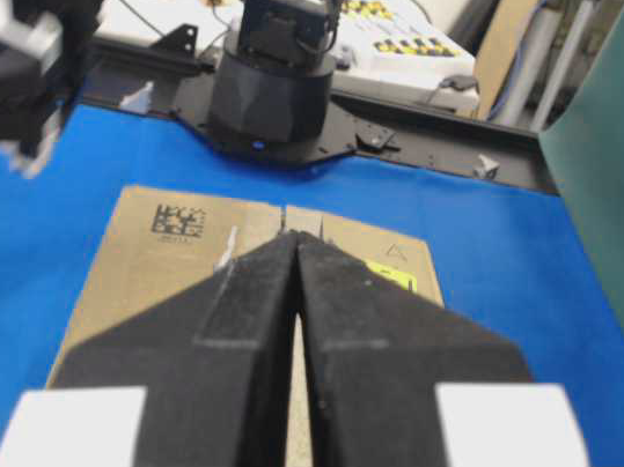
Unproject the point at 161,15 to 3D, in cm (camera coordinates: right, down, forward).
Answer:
(-22.2, -32.2, 110.4)

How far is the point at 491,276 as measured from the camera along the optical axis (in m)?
0.694

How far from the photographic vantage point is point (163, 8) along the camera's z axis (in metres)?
1.130

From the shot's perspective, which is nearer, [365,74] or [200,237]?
[200,237]

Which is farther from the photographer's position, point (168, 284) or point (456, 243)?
point (456, 243)

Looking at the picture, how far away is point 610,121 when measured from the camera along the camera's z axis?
0.802 m

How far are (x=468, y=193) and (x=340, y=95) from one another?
0.745 ft

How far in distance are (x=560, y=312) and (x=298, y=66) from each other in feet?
1.118

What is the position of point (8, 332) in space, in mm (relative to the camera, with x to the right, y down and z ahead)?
(-204, 66, 502)

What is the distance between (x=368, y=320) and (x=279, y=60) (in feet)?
2.226

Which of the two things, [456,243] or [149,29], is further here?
[149,29]

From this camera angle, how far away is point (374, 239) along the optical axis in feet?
1.617

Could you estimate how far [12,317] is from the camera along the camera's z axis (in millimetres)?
514

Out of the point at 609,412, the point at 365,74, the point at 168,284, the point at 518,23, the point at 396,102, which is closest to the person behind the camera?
the point at 168,284

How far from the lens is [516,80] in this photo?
280.9 centimetres

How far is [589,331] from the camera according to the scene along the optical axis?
0.659m

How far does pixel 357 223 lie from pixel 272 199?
22.8 centimetres

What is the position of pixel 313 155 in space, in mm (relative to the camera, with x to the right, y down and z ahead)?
(1, -81, 776)

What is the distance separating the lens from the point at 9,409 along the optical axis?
451 mm

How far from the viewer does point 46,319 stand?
52.0 cm

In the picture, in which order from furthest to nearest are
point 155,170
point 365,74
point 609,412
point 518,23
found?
point 518,23 → point 365,74 → point 155,170 → point 609,412

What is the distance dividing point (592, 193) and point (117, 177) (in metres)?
0.485

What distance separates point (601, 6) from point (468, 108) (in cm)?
186.6
